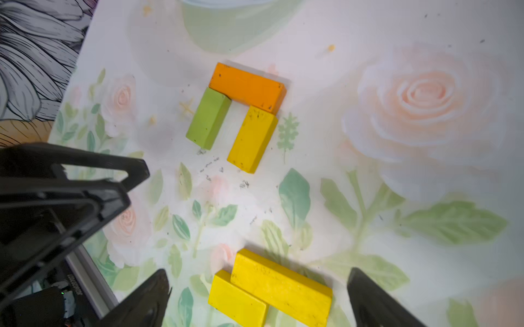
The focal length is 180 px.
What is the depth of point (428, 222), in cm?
14.0
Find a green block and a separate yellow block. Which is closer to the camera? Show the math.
Green block: pixel (208, 119), depth ≈ 21.2 cm
Separate yellow block: pixel (259, 124), depth ≈ 18.6 cm
Comparison: 18.6 < 21.2
Closer: separate yellow block
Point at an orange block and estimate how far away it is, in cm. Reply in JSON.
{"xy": [246, 87], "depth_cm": 19.5}
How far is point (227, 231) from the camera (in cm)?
20.8
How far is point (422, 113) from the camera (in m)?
0.15
